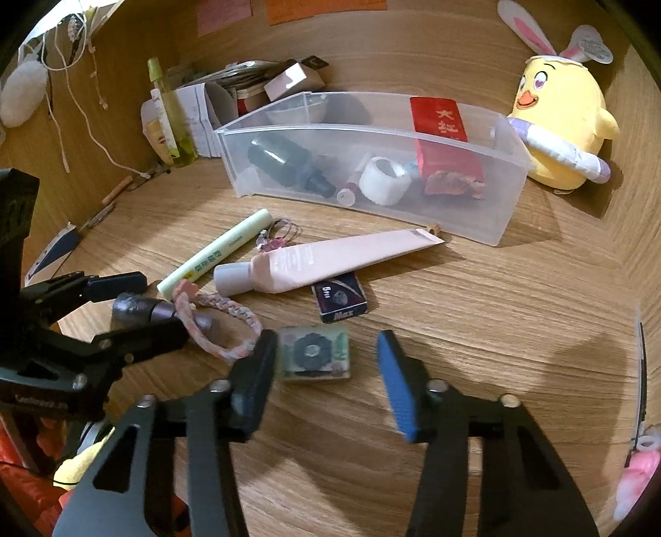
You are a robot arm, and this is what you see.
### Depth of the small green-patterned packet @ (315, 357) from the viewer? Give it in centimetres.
Approx. 11.4 cm

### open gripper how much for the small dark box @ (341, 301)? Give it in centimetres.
Approx. 2.7 cm

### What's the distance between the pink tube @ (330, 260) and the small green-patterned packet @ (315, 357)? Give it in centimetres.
Approx. 6.2 cm

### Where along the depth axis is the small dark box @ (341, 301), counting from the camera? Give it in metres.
Approx. 0.141 m

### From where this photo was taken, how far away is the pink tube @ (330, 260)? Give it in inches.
Approx. 6.0 in

